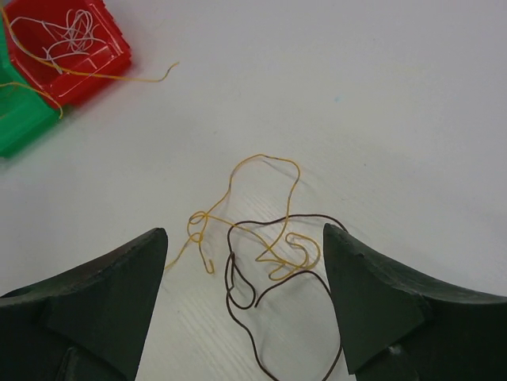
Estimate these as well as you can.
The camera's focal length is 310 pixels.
lateral correction for the red plastic bin located at (109,59): Left.
lateral correction for the green plastic bin located at (27,117): Left.
fingertips to the red plastic bin located at (109,59) along approach axis: 11.4 inches.
